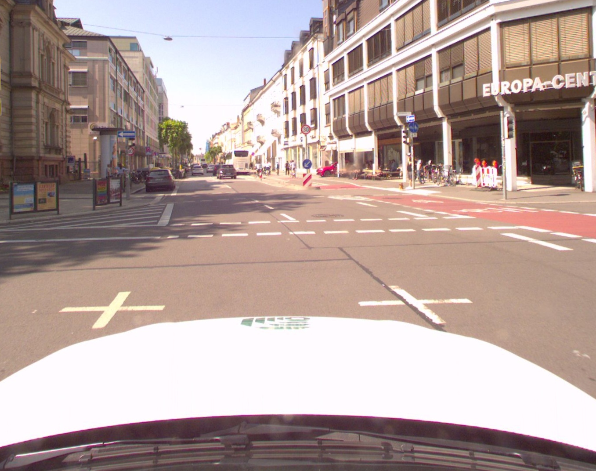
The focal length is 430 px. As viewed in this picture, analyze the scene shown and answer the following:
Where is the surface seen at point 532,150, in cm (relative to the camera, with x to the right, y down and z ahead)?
(1155, -424, 2156)

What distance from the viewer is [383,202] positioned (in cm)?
1556

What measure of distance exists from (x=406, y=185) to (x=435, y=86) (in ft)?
18.8

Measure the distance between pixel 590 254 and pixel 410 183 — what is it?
16.8 meters

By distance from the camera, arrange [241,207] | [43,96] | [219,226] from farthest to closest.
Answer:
[43,96] → [241,207] → [219,226]

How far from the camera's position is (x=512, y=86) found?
1781 centimetres

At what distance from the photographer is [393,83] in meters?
27.0

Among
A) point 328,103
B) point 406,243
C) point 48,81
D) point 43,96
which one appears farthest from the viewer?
point 328,103

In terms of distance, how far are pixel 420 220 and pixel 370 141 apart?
23720 millimetres

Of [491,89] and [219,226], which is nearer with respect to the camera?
[219,226]

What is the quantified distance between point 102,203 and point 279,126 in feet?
170

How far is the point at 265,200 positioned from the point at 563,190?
12435 mm

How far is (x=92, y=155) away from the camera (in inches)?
1923

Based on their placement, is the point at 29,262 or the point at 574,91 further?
the point at 574,91

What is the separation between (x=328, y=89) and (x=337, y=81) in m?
3.11

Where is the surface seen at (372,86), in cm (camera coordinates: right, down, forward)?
(551, -1089, 3059)

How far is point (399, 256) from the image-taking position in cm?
674

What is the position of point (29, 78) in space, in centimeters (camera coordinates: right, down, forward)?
(-1772, -1004, 2555)

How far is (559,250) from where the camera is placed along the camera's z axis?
7.03 meters

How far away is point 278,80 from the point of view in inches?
2435

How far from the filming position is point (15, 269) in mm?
5980

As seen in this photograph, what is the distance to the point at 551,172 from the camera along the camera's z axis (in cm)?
2162

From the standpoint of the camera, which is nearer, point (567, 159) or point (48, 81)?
point (567, 159)
